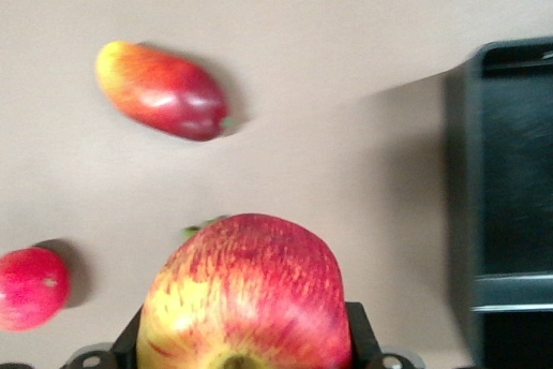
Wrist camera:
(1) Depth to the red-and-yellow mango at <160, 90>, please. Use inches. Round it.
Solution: 13 inches.
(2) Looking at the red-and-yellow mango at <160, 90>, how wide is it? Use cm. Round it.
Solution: 6 centimetres.
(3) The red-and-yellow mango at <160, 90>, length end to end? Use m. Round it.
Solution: 0.12 metres.
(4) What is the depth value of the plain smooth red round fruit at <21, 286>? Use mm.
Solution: 371 millimetres.
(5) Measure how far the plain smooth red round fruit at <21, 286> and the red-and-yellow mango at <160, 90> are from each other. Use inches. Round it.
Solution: 9 inches.
